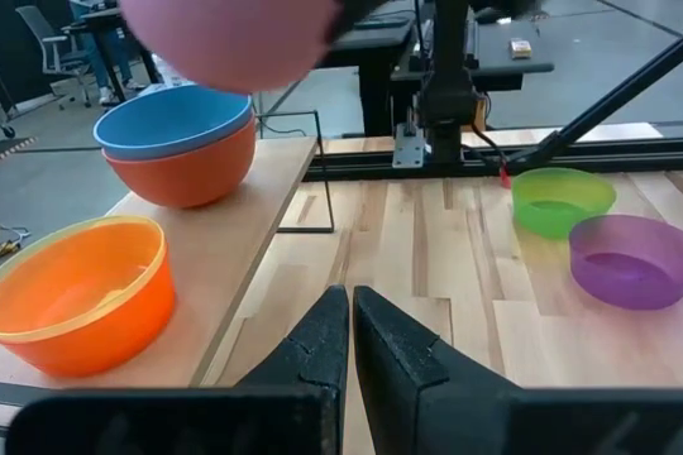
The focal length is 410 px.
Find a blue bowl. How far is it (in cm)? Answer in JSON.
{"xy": [175, 119], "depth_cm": 44.6}
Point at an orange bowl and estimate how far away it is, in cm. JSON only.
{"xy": [73, 303], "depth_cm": 30.4}
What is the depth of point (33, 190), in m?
3.118
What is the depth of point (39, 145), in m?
3.939
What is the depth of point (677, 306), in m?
0.403
